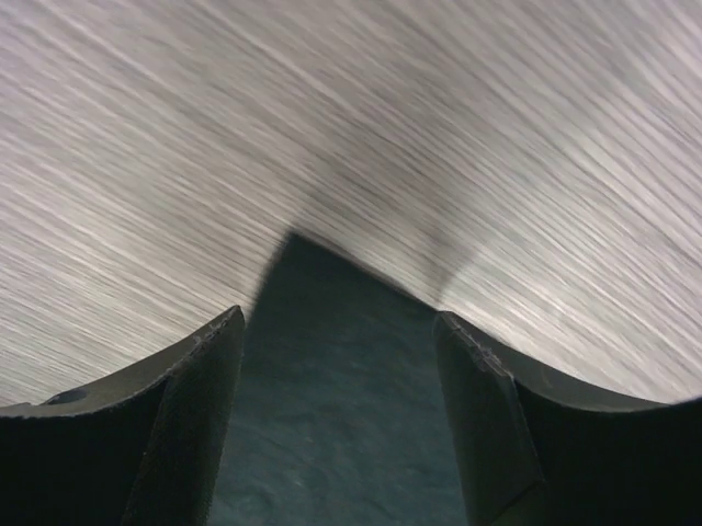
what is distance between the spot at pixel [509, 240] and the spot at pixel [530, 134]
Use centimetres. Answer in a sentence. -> The distance is about 3.6 cm.
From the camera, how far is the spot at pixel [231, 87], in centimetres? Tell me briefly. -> 12.3 cm, roughly.
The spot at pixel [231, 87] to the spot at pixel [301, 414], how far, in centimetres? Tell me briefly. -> approx 13.8 cm
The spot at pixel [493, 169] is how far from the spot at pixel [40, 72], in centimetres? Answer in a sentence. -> That's roughly 13.6 cm.
